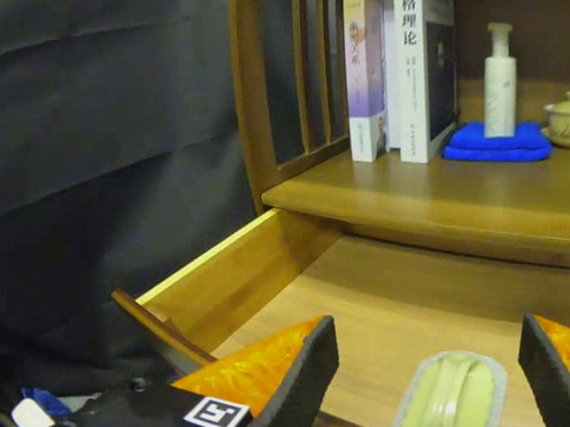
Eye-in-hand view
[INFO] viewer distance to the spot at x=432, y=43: 379 millimeters
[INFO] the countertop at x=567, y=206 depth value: 253 millimeters
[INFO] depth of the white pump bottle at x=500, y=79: 391 millimeters
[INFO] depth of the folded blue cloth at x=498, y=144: 378 millimeters
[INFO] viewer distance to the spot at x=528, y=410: 198 millimeters
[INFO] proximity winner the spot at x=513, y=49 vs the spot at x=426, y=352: the spot at x=426, y=352
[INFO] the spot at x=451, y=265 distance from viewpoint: 380 millimeters
